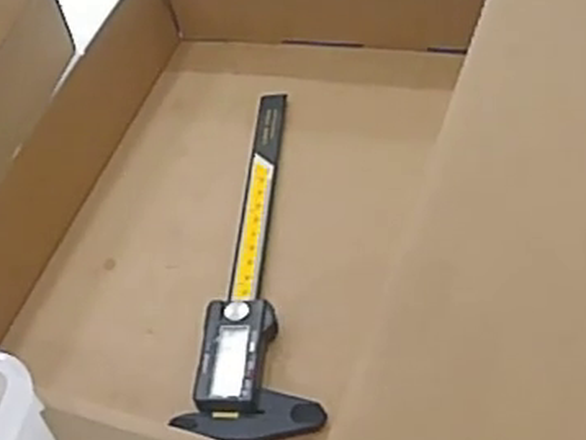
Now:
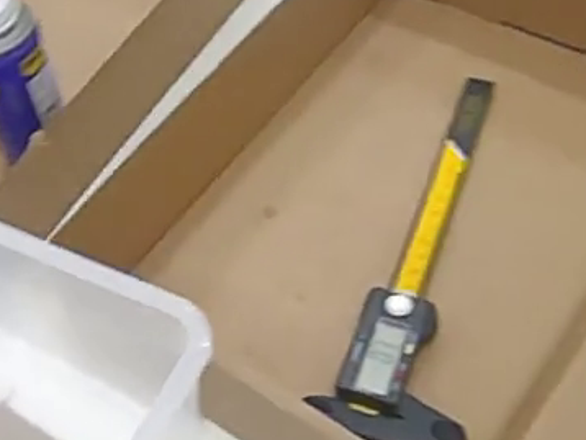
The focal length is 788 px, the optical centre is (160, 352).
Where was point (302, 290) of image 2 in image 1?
[151, 325]
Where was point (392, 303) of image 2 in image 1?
[230, 311]
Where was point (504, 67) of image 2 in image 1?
[295, 79]
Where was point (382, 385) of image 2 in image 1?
[235, 387]
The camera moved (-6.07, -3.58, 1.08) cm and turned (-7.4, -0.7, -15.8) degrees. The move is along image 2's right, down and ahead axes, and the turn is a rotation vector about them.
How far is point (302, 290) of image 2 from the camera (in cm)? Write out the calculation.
Same point in image 1: (151, 325)
Lens distortion: small
Corrected for the turn = (151, 325) rotated by (7.4, 0.7, 15.8) degrees = (182, 223)
Parallax in x = 182 - 302 = -120 px
Pixels from centre = 182 - 160 = 22 px
Depth = (focal length * move right - pixels from centre * move ahead) / parallax = (788 * (-6.07) - 22 * 1.08) / (-120) = (-4783.16 - 23.76) / (-120) = -4806.92 / (-120) = 40.1 cm
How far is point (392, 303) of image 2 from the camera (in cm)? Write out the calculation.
Same point in image 1: (230, 311)
Lens distortion: small
Corrected for the turn = (230, 311) rotated by (7.4, 0.7, 15.8) degrees = (263, 231)
Parallax in x = 263 - 392 = -129 px
Pixels from centre = 263 - 160 = 103 px
Depth = (focal length * move right - pixels from centre * move ahead) / parallax = (788 * (-6.07) - 103 * 1.08) / (-129) = (-4783.16 - 111.24) / (-129) = -4894.4 / (-129) = 37.9 cm
